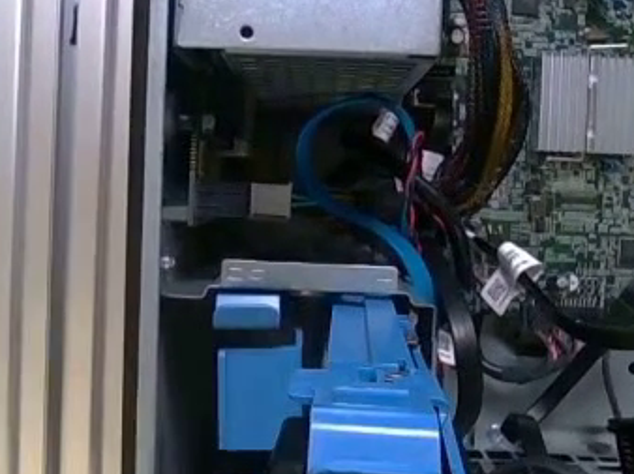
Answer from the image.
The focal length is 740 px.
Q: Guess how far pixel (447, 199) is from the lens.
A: I'd say 26 centimetres.
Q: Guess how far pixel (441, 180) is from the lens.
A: I'd say 26 centimetres.
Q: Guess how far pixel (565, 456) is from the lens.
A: I'd say 33 centimetres.
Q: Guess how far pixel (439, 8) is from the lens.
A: I'd say 17 centimetres.
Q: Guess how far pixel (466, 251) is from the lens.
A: I'd say 25 centimetres.
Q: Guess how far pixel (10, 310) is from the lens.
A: I'd say 34 centimetres.
